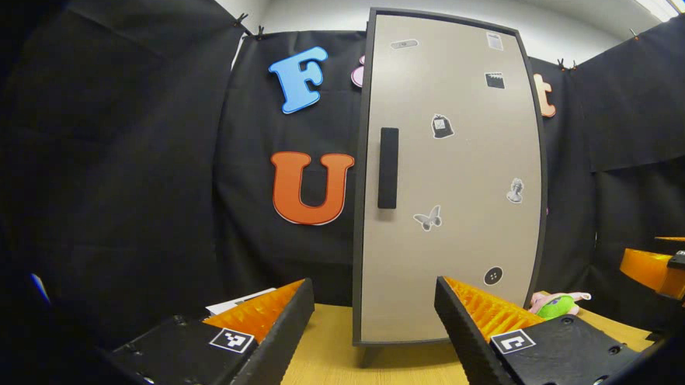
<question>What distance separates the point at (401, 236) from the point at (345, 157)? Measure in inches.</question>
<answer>19.9 in.</answer>
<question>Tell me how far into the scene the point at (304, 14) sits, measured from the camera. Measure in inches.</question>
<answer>52.7 in.</answer>
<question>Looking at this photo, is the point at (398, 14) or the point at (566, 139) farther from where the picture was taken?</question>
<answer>The point at (566, 139).</answer>
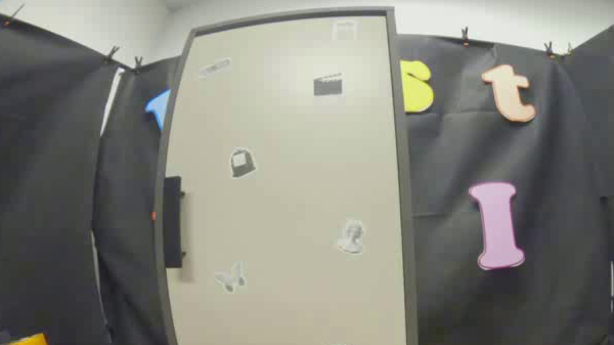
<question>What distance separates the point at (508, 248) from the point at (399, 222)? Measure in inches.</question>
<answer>27.8 in.</answer>
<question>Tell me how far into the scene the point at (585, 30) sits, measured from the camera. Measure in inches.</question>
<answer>42.7 in.</answer>
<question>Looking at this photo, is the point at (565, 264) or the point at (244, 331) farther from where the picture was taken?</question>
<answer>The point at (565, 264).</answer>
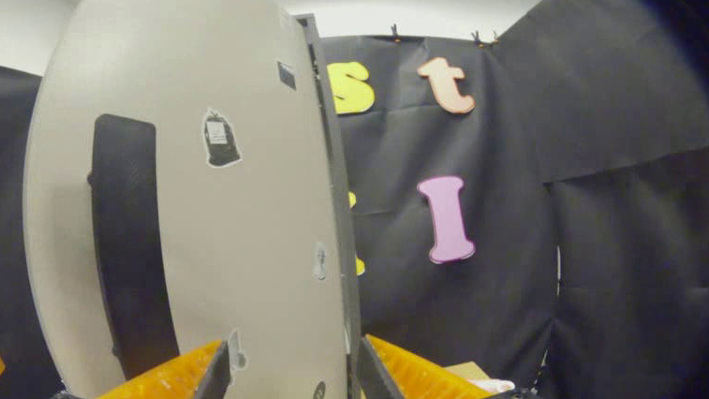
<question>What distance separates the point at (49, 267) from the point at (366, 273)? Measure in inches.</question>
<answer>33.8 in.</answer>
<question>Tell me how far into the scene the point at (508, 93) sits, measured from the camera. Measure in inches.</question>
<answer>38.6 in.</answer>
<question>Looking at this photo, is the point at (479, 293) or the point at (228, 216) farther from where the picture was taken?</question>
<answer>The point at (479, 293).</answer>
